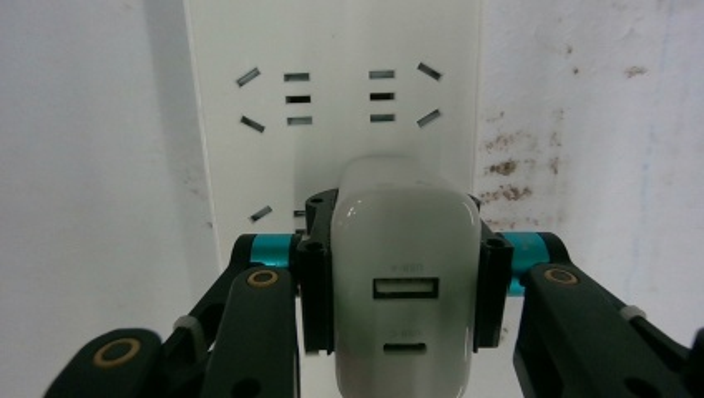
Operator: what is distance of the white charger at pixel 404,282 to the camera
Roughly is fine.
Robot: I'd estimate 77 millimetres.
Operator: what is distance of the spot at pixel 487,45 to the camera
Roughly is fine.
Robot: I'd estimate 132 millimetres.
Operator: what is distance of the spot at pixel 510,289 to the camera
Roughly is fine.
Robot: I'd estimate 82 millimetres.
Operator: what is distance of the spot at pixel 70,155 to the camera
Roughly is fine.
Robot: I'd estimate 136 millimetres.
